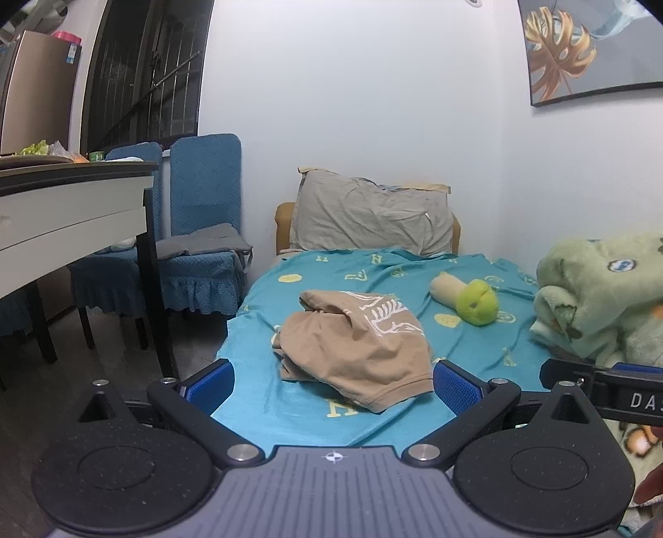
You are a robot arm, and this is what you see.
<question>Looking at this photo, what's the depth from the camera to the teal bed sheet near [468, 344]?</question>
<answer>About 58.7 centimeters from the camera.</answer>
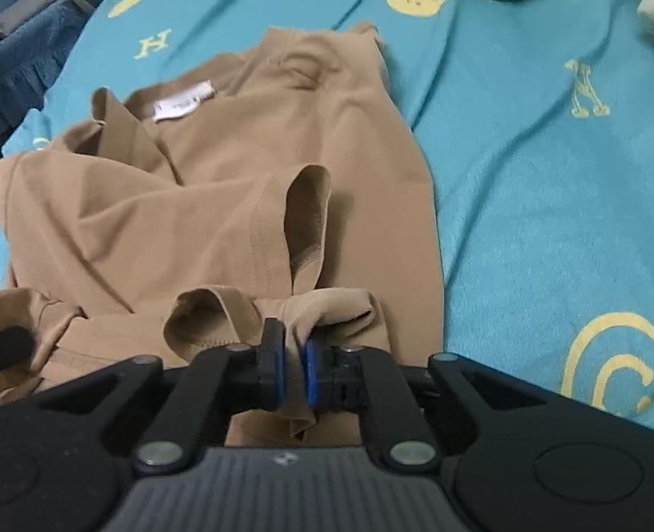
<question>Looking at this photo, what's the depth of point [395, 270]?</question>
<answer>About 18.7 centimeters from the camera.</answer>
